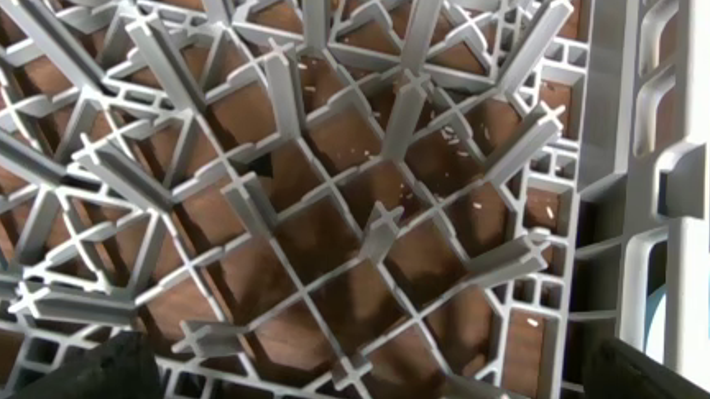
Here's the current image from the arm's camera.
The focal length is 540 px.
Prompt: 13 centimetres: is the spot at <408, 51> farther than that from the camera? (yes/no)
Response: yes

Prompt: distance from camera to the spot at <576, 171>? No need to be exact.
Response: 28 centimetres

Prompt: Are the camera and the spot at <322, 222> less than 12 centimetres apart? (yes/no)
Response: no

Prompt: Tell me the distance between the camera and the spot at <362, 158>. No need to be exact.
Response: 29 centimetres

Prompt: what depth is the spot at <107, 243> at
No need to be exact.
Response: 27 centimetres

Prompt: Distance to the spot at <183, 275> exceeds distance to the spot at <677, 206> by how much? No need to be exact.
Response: 6 centimetres

